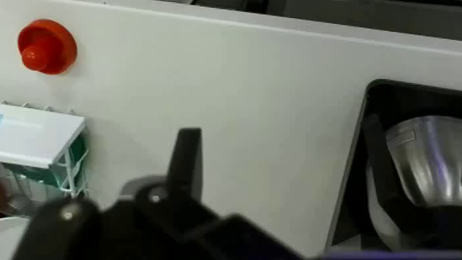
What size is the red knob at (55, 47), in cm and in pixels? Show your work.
Actual size: about 7.7 cm
Endpoints: (18, 47), (76, 47)
Size in the image = 76 - 18 = 58 px
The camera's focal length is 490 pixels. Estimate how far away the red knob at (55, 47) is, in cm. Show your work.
Depth = focal length * actual size / size in the image = 490 * 7.7 / 58 = 65.1 cm
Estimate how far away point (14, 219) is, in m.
0.735
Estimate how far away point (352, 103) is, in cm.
64.2
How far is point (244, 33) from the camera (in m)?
0.608
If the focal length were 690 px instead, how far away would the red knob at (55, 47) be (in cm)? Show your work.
Depth = focal length * actual size / size in the image = 690 * 7.7 / 58 = 91.6 cm
